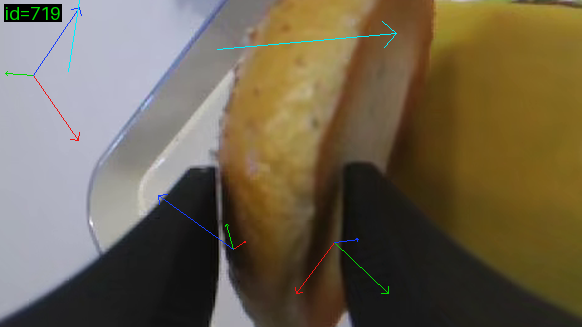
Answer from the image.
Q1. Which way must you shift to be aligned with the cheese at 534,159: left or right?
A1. right

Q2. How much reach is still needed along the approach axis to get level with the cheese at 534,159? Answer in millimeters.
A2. 32

